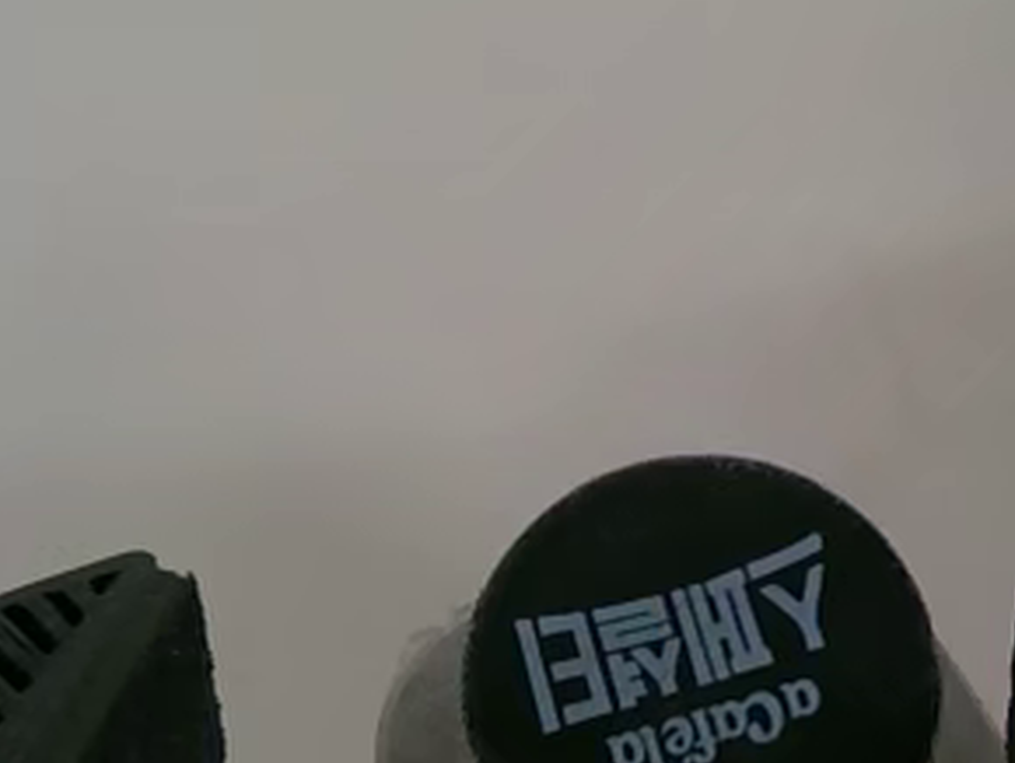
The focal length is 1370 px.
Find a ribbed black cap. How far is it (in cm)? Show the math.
Position in the image: (701, 677)
Edge pixels: (467, 682), (936, 682)
Apparent size = 936 - 467 = 469 px
Real size ≈ 3.7 cm
Depth = focal length * real size / apparent size = 1370 * 3.7 / 469 = 10.8 cm
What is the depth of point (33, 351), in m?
0.311
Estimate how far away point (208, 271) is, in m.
0.320
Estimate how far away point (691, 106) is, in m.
0.340
